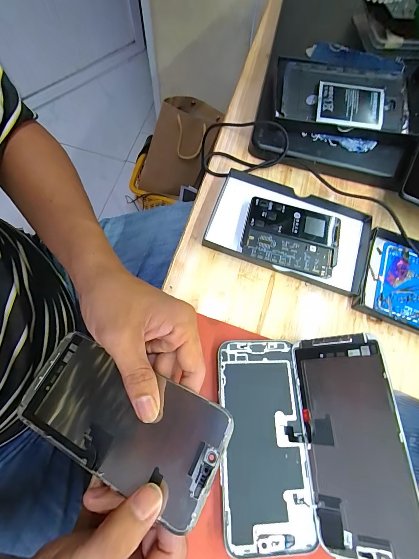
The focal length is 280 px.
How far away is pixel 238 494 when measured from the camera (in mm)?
222

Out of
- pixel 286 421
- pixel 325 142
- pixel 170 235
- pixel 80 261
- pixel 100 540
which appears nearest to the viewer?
pixel 100 540

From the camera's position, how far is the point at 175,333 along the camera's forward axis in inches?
7.93

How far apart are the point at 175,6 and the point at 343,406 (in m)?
1.040

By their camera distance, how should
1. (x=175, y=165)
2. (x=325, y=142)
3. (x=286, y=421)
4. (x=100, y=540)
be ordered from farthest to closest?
(x=175, y=165)
(x=325, y=142)
(x=286, y=421)
(x=100, y=540)

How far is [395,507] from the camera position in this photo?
0.193 m

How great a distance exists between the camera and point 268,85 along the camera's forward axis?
1.279ft

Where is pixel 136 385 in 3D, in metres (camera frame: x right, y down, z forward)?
(-0.050, 0.073, 0.188)

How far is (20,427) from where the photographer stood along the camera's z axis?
33.4cm

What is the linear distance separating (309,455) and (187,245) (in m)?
0.230

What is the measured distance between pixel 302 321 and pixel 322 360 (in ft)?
0.173

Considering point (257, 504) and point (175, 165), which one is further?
point (175, 165)

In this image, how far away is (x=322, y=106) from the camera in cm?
33.2

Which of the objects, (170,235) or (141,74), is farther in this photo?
(141,74)

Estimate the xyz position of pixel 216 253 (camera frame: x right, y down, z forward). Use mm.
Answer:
(8, -29, 308)

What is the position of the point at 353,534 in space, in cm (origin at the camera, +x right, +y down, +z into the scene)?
(10.6, 18.7, 20.2)

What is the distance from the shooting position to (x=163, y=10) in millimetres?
798

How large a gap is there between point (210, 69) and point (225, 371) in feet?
3.224

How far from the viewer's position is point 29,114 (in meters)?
0.287

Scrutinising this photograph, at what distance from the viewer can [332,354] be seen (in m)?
0.241

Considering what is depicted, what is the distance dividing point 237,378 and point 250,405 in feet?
0.084

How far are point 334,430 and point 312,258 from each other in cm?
16.5

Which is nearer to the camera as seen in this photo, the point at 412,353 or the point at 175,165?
the point at 412,353
